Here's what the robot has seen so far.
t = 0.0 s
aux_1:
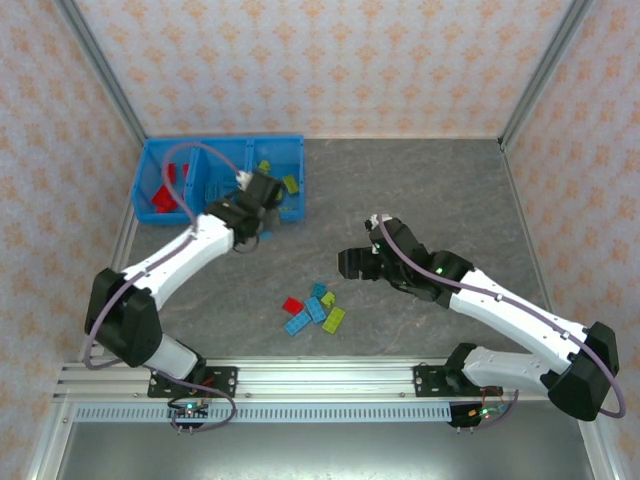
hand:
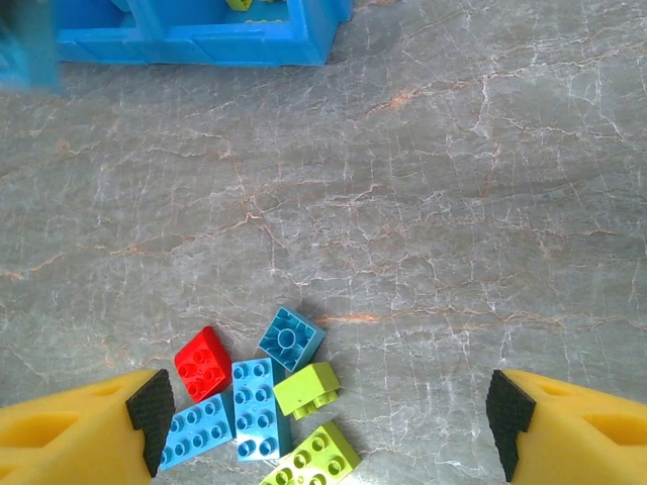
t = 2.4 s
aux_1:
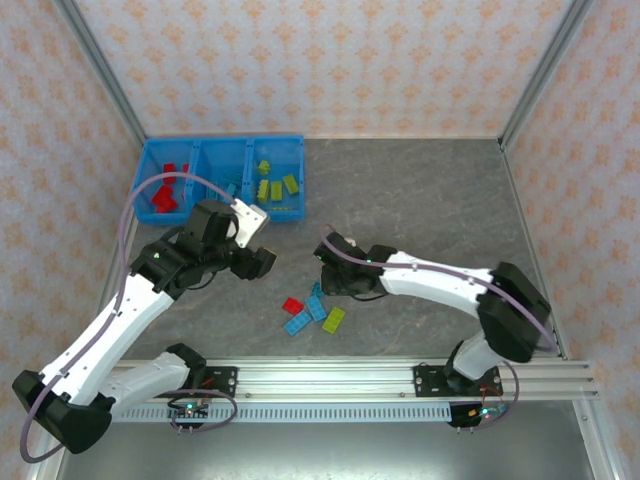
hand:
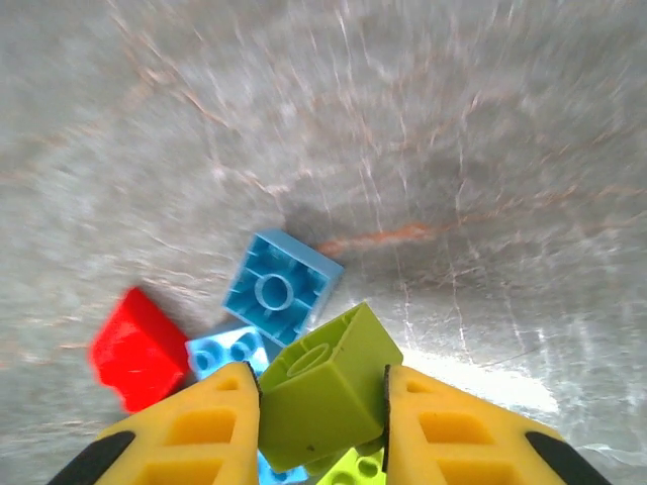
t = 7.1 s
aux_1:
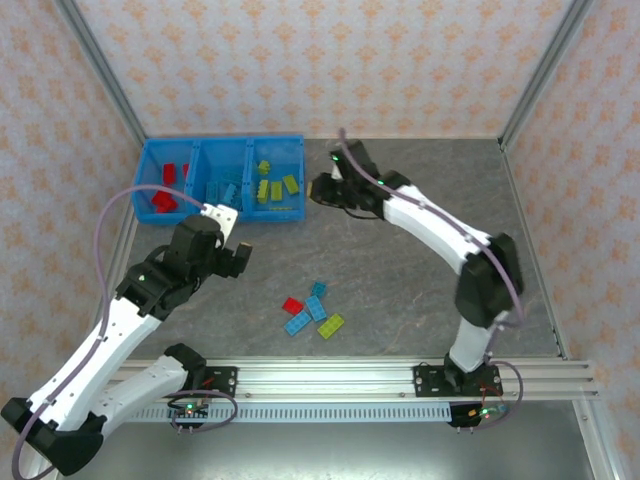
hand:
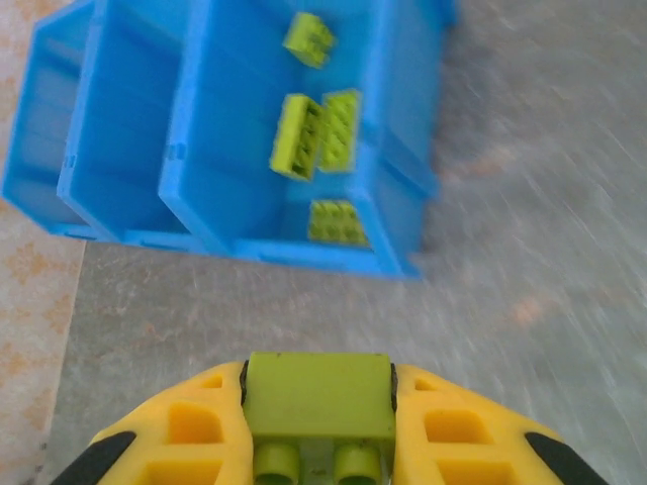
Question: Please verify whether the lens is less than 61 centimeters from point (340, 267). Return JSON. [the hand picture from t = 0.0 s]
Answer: {"result": true}

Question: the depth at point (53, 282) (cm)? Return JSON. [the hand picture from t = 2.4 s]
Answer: {"result_cm": 19.8}

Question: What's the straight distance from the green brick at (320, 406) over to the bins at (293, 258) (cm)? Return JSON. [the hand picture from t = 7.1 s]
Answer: {"result_cm": 20.4}

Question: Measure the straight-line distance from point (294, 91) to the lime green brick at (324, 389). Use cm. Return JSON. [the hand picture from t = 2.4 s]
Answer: {"result_cm": 11.5}

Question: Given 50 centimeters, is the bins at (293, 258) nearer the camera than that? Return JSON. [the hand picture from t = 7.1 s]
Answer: {"result": true}

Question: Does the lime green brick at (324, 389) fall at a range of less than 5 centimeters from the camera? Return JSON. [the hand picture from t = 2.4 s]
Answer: {"result": false}

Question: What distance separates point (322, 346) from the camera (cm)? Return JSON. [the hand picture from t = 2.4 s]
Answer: {"result_cm": 9.7}

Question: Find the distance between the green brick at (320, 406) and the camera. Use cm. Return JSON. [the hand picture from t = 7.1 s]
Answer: {"result_cm": 7.2}

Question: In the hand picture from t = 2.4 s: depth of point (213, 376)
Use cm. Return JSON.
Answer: {"result_cm": 8.3}

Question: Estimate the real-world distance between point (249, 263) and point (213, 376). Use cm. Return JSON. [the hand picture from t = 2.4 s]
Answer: {"result_cm": 6.5}

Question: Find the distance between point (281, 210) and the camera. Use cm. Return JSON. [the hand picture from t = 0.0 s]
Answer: {"result_cm": 31.8}

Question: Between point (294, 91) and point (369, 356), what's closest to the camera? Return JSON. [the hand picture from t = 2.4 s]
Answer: {"result": "point (369, 356)"}

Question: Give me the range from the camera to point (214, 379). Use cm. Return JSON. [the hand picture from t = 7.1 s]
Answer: {"result_cm": 8.1}

